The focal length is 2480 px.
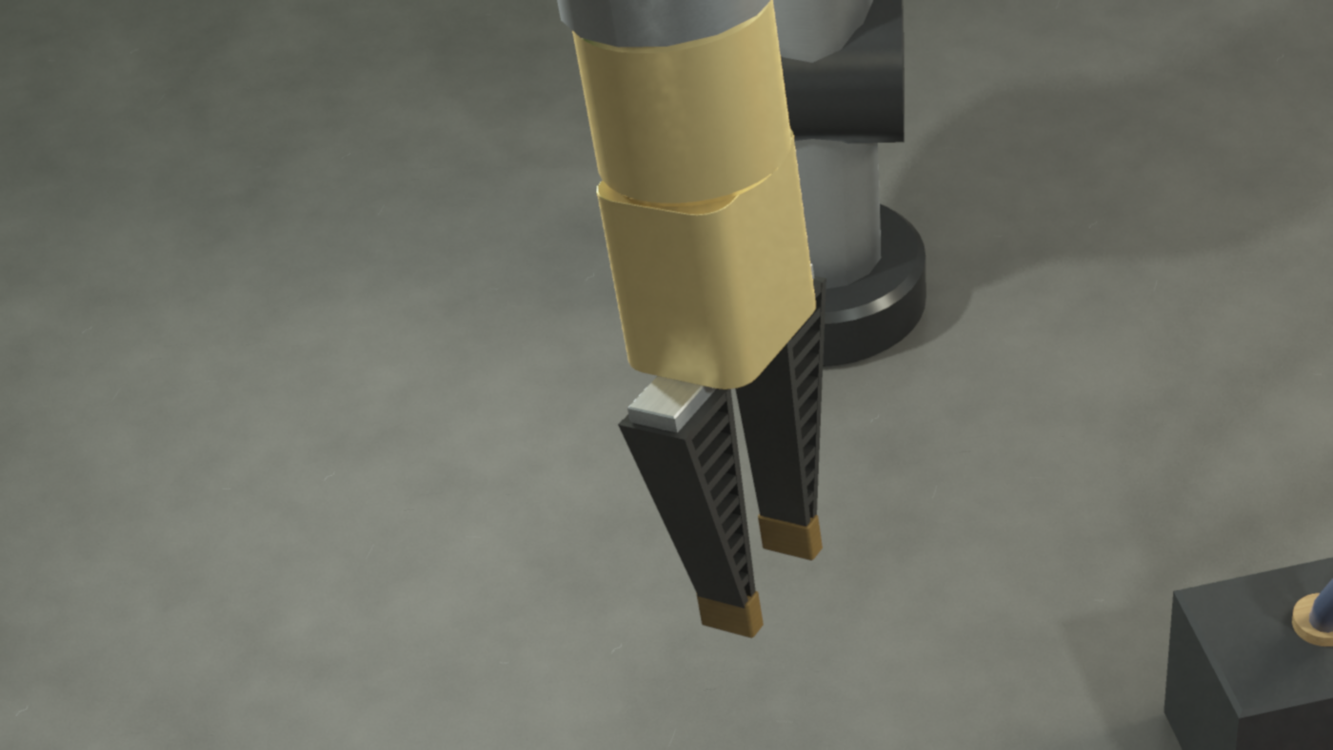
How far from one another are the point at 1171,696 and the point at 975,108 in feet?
1.513

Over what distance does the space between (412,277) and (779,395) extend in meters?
0.570

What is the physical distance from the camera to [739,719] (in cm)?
107.2

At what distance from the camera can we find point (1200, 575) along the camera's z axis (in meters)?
1.114

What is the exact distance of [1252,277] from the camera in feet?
4.159

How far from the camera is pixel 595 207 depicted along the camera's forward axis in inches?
53.39

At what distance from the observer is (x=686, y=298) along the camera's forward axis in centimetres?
71.5

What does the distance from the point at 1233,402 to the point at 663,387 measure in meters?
0.539

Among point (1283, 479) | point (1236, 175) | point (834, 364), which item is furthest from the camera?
point (1236, 175)

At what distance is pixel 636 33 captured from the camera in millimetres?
665

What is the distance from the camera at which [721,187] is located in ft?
2.278

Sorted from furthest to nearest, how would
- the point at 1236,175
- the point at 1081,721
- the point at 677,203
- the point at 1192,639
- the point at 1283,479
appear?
the point at 1236,175
the point at 1283,479
the point at 1081,721
the point at 1192,639
the point at 677,203

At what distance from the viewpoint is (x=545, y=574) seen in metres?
1.147

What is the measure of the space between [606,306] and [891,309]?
0.513 feet

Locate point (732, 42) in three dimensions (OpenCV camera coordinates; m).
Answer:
(0.018, -0.090, 0.674)

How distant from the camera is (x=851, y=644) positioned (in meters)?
1.099

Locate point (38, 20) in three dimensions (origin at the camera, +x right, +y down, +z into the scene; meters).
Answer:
(-0.392, -0.221, 1.548)

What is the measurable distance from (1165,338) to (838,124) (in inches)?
8.33

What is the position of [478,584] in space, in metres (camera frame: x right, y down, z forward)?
(-0.087, 0.097, 1.146)

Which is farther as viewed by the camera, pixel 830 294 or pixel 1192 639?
pixel 830 294

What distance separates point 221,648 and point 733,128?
0.530 metres

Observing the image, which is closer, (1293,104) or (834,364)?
(834,364)
